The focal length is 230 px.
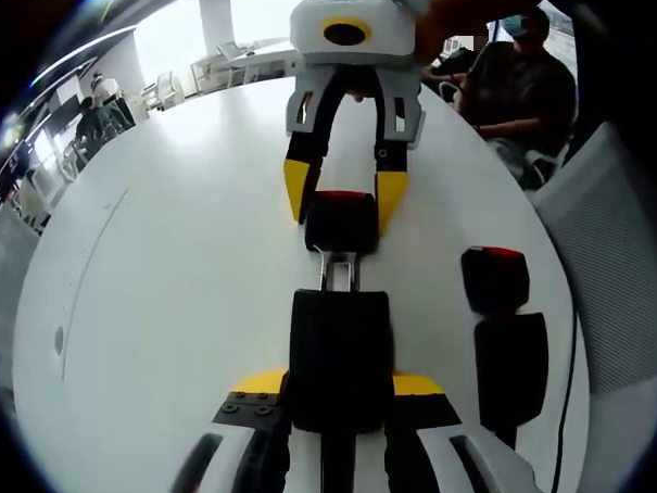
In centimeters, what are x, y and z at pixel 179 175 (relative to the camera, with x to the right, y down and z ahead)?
(-18.9, -9.3, 23.7)

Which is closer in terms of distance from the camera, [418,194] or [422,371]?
[422,371]

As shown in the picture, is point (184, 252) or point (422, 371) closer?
point (422, 371)

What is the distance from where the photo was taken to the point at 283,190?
205mm

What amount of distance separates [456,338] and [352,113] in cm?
32.2

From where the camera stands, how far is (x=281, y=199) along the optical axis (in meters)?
0.199

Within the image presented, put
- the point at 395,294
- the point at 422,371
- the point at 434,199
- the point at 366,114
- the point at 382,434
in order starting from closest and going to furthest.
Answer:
the point at 382,434 → the point at 422,371 → the point at 395,294 → the point at 434,199 → the point at 366,114

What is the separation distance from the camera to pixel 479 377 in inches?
4.06

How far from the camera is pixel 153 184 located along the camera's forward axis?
23.6cm

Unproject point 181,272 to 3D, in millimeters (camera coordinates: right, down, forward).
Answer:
(-120, 19, 159)

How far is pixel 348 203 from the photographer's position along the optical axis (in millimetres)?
159

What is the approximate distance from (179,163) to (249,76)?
1.546 m

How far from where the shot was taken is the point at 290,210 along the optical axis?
0.190 meters

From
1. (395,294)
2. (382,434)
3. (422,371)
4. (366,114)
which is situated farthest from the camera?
(366,114)

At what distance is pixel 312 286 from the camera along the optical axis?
15.1 centimetres

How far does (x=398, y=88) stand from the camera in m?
0.128

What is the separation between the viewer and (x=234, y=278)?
0.510ft

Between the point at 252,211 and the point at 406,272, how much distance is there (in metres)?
0.137

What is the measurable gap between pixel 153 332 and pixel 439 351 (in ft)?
0.679

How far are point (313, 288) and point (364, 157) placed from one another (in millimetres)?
156

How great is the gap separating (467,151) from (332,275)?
26.1cm

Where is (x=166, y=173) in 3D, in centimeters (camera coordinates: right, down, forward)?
(-22.2, -10.4, 24.6)
